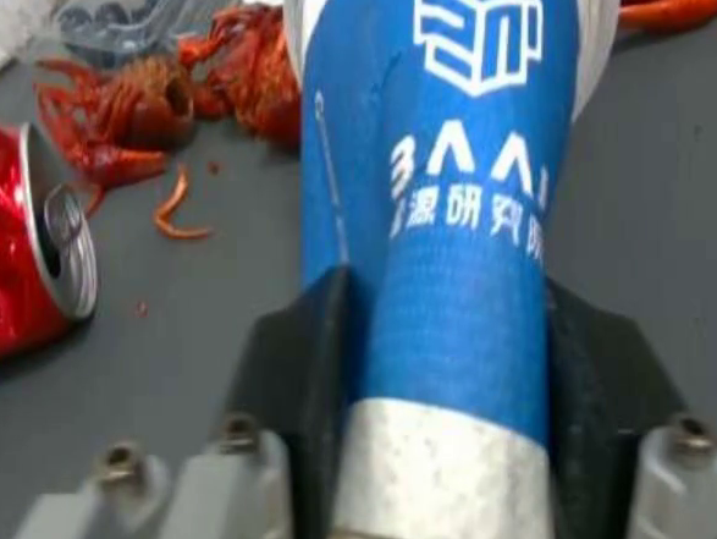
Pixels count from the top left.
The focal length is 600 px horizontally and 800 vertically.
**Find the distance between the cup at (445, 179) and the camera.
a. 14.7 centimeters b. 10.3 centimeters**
b.

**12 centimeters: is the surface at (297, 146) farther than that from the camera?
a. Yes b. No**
a.

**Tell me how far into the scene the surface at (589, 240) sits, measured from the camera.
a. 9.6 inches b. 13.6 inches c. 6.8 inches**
c.

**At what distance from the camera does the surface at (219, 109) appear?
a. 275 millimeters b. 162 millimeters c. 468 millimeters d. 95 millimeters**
a.

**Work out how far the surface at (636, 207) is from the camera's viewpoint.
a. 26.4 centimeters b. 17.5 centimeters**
b.

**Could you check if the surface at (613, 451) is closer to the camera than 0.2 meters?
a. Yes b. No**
a.

